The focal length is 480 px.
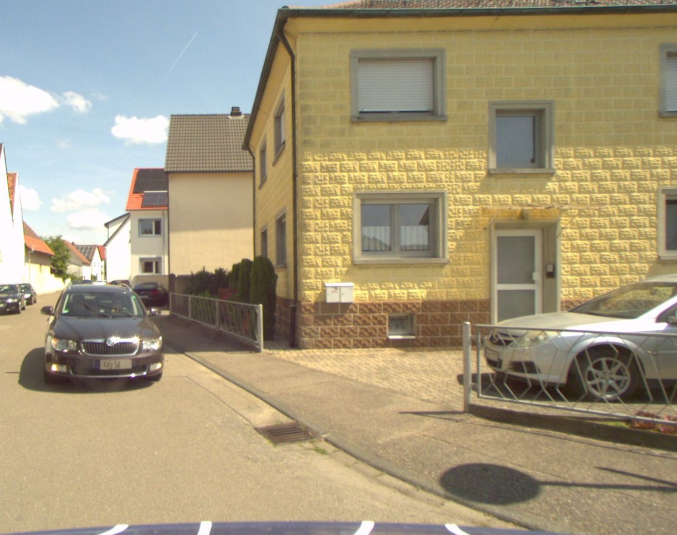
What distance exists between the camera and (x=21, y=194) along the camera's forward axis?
3658 centimetres

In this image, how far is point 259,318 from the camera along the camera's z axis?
1091 cm

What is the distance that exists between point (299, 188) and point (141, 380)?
520cm

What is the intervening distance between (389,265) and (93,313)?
19.4 ft

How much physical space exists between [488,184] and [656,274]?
382 centimetres

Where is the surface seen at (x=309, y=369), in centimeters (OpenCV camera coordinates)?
(-59, 183, 872)

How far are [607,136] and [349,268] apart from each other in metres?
5.77

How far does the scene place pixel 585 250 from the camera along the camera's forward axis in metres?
11.3

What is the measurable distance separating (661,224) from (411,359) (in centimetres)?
587

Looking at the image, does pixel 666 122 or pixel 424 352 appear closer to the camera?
pixel 424 352

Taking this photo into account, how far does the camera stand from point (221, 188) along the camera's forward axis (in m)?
22.0

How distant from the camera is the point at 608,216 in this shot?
1146 cm

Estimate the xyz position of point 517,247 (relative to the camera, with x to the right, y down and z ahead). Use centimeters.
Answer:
(348, -39, 1142)

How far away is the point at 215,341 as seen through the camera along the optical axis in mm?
11951

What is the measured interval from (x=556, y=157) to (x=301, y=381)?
709 centimetres

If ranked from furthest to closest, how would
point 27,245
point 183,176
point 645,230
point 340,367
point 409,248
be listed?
point 27,245
point 183,176
point 645,230
point 409,248
point 340,367

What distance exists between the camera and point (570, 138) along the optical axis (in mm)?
11234

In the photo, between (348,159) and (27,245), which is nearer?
(348,159)

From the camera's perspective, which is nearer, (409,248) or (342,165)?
(342,165)

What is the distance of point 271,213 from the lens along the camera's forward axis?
551 inches

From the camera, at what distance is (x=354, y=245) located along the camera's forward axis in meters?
10.0

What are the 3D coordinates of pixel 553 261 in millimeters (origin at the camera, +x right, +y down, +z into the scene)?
(4068, -107, 11228)

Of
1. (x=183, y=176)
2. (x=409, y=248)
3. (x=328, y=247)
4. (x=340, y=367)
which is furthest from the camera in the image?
(x=183, y=176)
